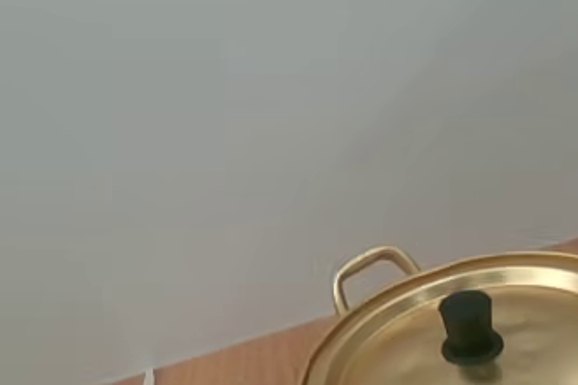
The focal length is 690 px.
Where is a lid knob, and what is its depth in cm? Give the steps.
Pixel: (471, 341)
Edge pixels: (470, 290), (473, 364)
Size in pixels = √((473 − 470)² + (364 − 290)²) = 74 px
Physical size ≈ 3.2 cm
Depth = focal length × physical size ÷ size in pixels = 690 × 3.2 ÷ 74 = 29.8 cm
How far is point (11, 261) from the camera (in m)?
0.478
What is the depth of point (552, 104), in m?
0.477
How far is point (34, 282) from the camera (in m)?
0.488
